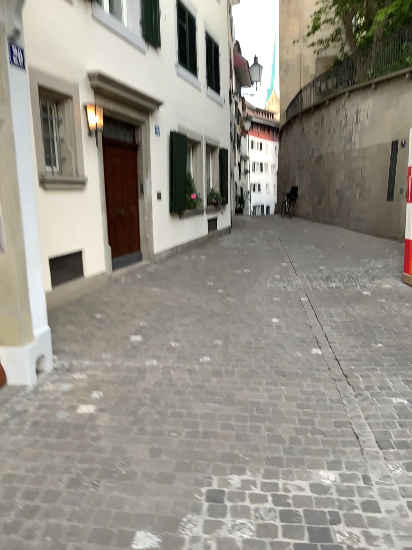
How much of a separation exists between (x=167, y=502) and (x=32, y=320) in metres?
1.86

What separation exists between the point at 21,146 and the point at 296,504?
283 cm

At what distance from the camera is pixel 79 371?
362 centimetres

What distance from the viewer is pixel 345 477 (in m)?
2.35

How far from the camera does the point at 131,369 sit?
3.67 metres

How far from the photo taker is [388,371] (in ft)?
11.8

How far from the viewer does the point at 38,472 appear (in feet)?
7.82

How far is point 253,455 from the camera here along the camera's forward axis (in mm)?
2533

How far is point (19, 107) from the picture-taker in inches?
124

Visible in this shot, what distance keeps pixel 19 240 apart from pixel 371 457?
268 cm

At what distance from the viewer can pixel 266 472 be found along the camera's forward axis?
2385 mm

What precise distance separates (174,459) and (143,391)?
0.86 m

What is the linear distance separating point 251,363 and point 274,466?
4.69 ft

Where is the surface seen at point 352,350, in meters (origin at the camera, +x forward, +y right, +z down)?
(4.09, 1.30, 0.69)

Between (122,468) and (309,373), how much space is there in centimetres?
175

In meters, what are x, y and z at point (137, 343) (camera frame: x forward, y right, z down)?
(4.25, -0.65, 0.65)

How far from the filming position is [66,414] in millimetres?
2949

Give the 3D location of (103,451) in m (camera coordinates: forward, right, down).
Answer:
(2.57, -0.58, 1.00)
